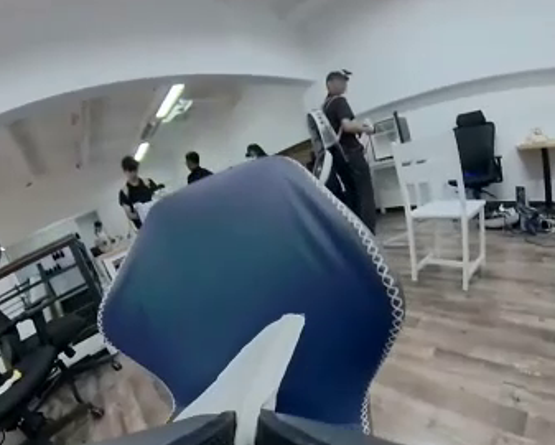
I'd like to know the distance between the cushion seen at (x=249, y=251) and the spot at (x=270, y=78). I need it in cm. 316.8
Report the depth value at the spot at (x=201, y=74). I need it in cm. 230.5
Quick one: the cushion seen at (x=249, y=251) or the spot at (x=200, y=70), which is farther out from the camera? spot at (x=200, y=70)
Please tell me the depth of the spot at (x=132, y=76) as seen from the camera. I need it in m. 1.857
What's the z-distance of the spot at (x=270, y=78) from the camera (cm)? 293.5
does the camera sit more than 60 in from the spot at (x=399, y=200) yep
